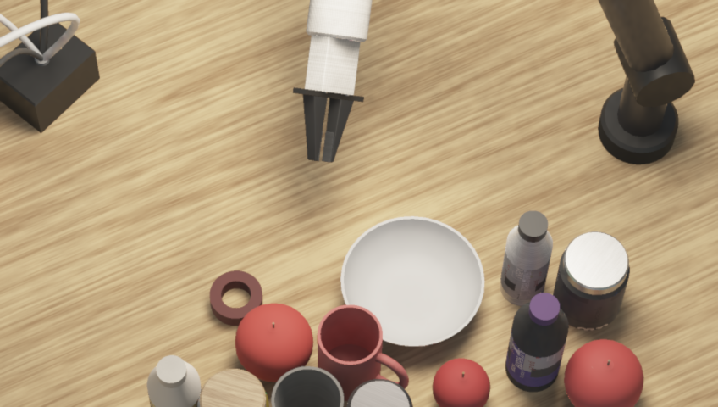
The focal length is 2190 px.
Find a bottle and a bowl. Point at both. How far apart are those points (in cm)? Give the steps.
Bottle: pixel (537, 343), depth: about 220.6 cm
Bowl: pixel (414, 279), depth: about 236.0 cm
Difference across the image: about 13.4 cm
Depth difference = 236.0 - 220.6 = 15.4 cm
Straight-line distance = sqrt(difference across the image^2 + depth difference^2) = sqrt(13.4^2 + 15.4^2) = 20.4 cm
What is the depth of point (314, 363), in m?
2.317
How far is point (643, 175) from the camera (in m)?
2.428
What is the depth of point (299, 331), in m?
2.259
